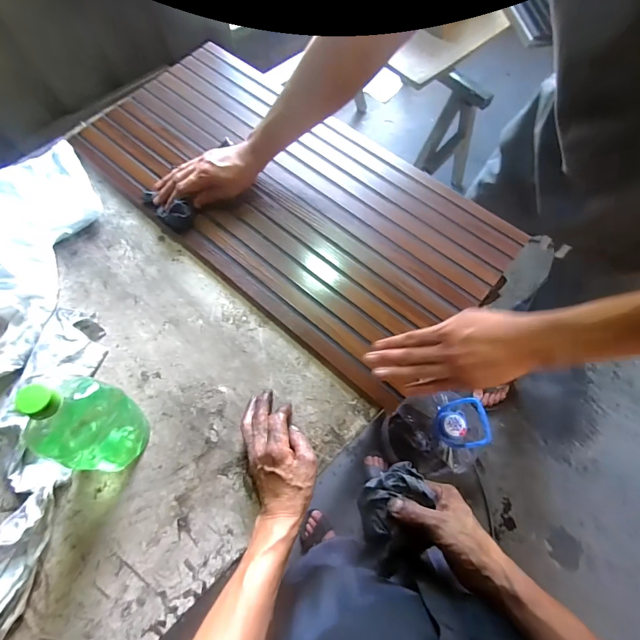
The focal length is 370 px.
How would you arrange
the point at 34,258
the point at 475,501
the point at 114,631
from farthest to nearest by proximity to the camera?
the point at 475,501
the point at 34,258
the point at 114,631

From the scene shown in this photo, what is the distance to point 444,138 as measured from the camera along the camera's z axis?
4.103 ft

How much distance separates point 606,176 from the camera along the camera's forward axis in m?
0.529

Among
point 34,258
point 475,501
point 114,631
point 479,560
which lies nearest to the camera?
point 479,560

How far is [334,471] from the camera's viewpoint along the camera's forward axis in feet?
4.011

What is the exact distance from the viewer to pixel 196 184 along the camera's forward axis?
58.9 cm

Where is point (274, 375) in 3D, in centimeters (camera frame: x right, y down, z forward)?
(-6.6, 8.0, 53.2)

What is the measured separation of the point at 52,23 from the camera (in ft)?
3.459

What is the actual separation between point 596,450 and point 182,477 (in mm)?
1339

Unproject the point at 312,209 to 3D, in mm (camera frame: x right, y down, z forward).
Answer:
(-13, -186, 625)

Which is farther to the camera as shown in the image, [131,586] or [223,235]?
[223,235]

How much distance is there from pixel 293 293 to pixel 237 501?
29.7 centimetres

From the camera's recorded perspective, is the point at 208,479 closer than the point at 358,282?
Yes

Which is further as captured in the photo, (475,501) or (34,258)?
(475,501)

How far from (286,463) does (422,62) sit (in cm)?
121.1

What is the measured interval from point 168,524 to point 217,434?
119mm

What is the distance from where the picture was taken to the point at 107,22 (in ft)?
3.678

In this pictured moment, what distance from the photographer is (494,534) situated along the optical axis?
1.135 meters

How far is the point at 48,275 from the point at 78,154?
25.1 centimetres

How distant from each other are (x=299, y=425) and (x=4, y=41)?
1.349 meters

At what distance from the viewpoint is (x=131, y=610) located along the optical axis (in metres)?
0.431

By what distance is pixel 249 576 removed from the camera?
0.366 metres

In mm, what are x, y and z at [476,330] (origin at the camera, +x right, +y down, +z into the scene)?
(176, 12, 419)
